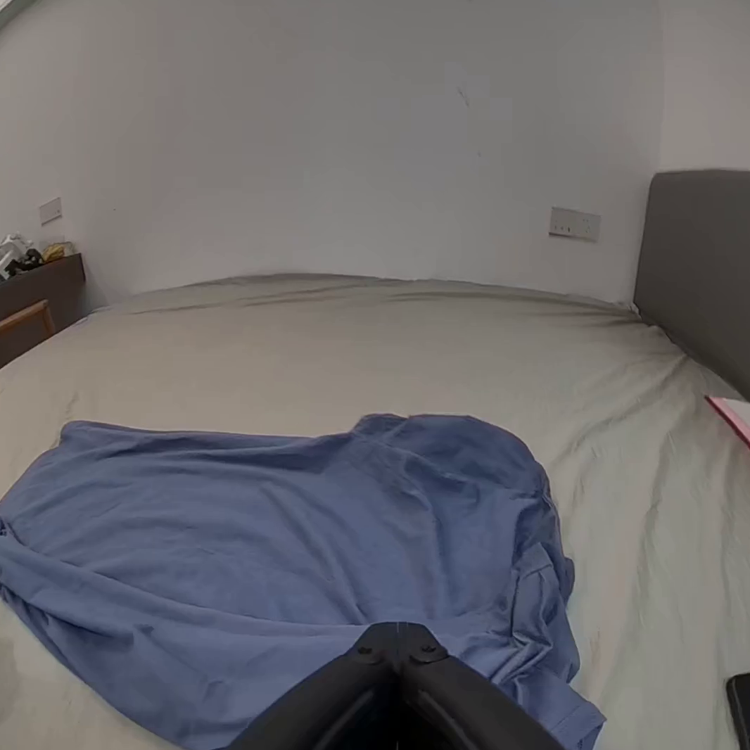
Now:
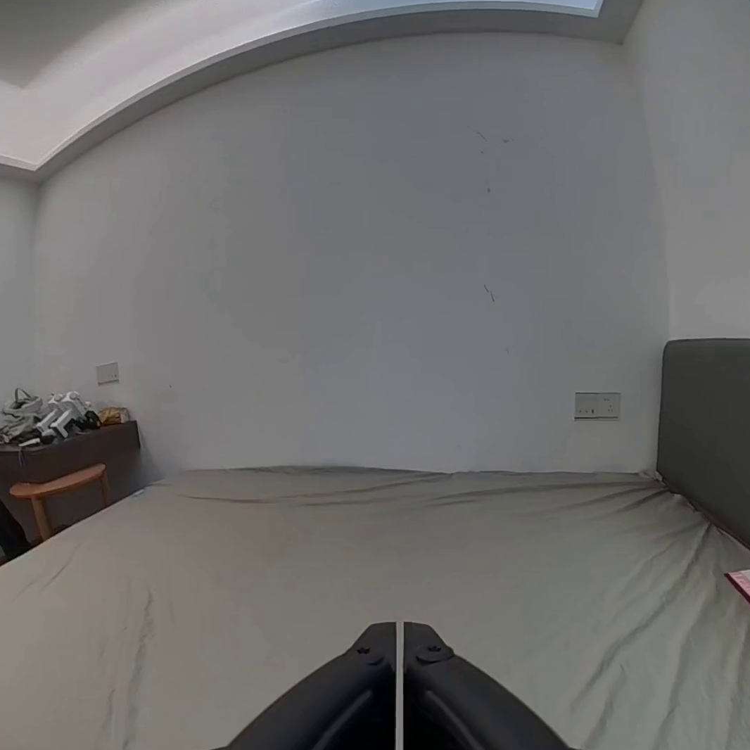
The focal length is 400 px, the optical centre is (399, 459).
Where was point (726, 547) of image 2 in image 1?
[705, 376]
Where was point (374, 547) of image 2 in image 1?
[319, 333]
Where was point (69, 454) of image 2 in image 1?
[10, 295]
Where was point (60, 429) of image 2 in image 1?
[1, 272]
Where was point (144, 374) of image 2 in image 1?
[88, 203]
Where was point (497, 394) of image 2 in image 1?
[466, 200]
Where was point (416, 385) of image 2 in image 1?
[378, 186]
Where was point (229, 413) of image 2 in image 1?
[176, 228]
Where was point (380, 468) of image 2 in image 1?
[336, 275]
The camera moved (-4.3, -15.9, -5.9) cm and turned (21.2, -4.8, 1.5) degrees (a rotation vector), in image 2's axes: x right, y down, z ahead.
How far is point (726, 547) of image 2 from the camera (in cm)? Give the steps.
In image 1: (705, 376)
Lens distortion: too large to triangulate
Estimated depth ~ 75.1 cm
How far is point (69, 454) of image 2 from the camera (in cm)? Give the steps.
In image 1: (10, 295)
Lens distortion: too large to triangulate
Estimated depth ~ 126.2 cm
